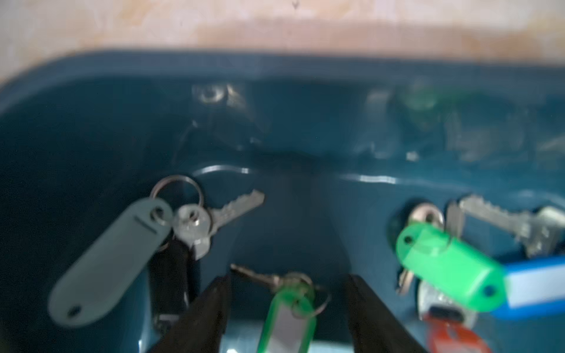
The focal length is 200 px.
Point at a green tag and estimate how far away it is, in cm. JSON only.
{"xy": [465, 275], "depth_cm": 8.5}
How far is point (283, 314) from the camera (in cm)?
8.6
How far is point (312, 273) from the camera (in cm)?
9.8
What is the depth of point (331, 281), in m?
0.097
